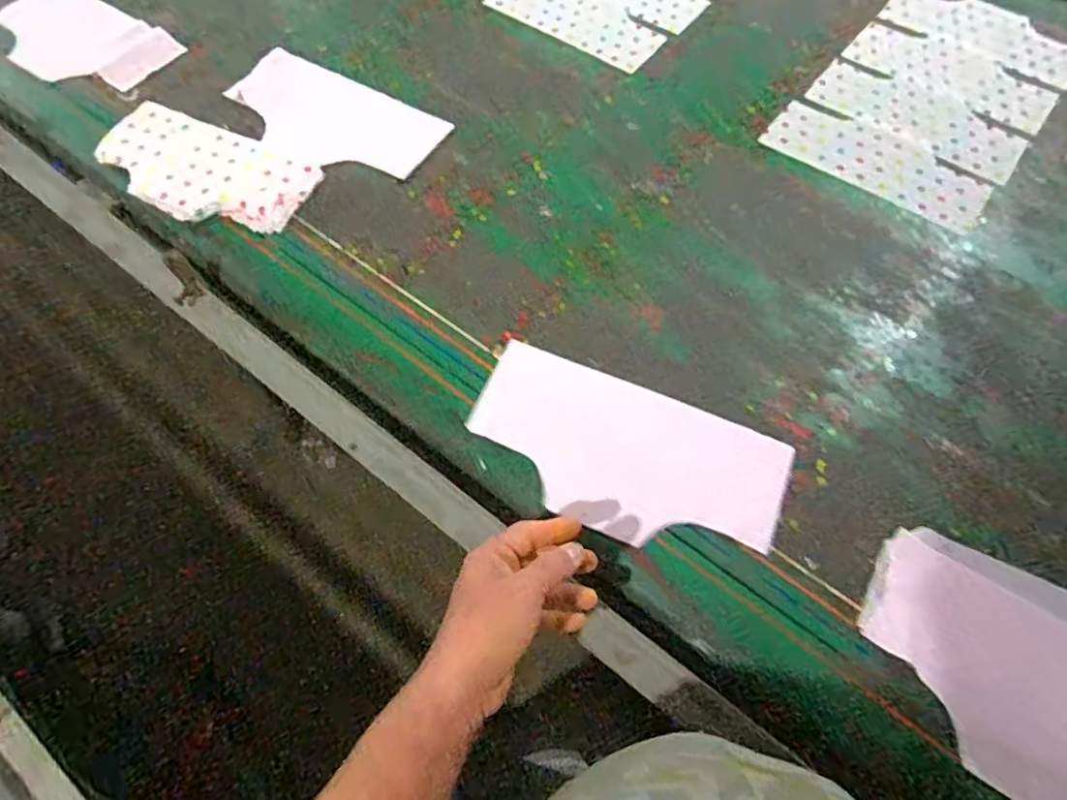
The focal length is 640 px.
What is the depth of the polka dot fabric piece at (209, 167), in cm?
82.8
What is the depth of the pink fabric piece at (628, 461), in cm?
65.3
